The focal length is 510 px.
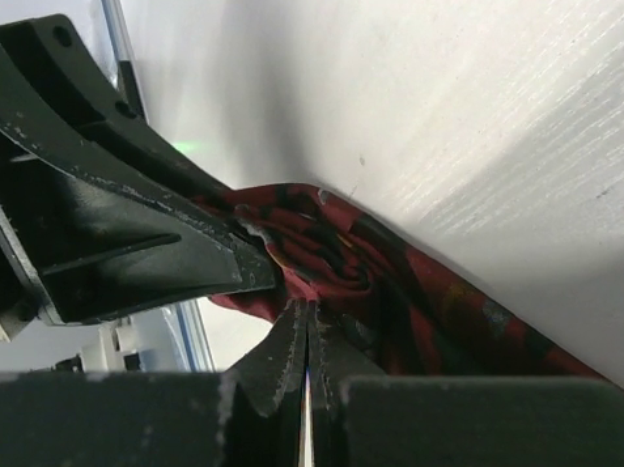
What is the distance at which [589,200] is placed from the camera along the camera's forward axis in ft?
0.323

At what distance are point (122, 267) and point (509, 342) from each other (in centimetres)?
14.8

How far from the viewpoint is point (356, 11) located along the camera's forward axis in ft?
0.510

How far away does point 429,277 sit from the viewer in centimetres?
14.0

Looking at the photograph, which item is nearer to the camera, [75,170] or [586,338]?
[586,338]

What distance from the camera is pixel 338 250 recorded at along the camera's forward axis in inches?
6.49

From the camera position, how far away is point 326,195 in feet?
0.586

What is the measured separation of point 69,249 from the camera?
0.598 feet

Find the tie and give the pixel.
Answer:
[411,294]

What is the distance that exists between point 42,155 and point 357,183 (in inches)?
4.12

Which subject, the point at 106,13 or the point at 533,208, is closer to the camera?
the point at 533,208

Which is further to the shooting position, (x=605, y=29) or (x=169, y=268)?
(x=169, y=268)

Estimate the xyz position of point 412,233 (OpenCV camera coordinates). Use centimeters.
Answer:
(3.1, 0.0, 14.8)

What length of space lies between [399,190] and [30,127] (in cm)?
12.0

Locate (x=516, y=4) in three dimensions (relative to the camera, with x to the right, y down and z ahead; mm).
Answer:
(46, -51, 104)

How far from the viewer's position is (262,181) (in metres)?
0.239

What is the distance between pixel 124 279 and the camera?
19.6cm

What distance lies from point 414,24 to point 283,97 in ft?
0.272
